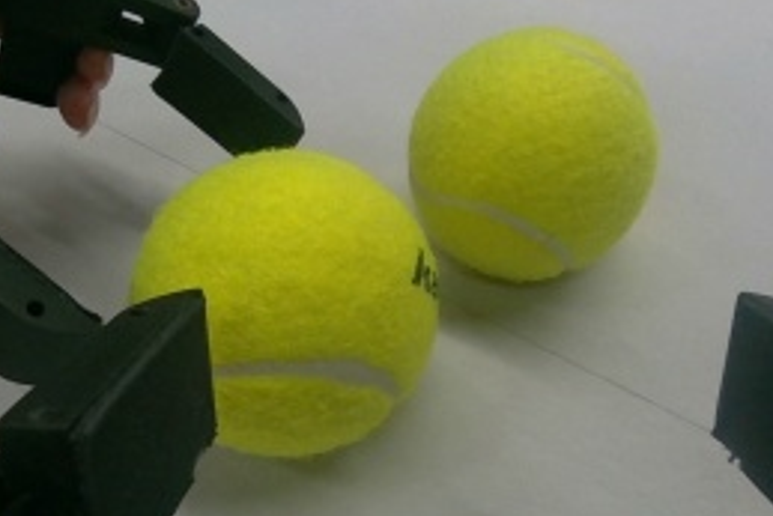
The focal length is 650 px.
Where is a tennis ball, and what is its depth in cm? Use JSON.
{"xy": [529, 129], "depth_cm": 14.9}
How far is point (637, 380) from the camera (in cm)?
16.8
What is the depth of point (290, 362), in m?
0.123
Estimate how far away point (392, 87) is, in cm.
27.5
